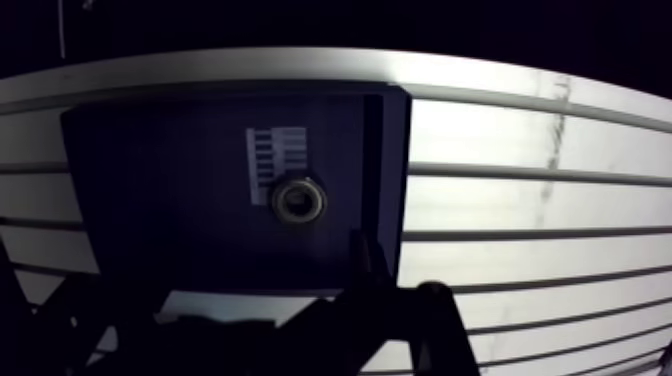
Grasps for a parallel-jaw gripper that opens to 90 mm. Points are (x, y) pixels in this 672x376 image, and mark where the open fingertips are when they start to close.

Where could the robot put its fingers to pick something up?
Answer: [[257, 195], [343, 197]]

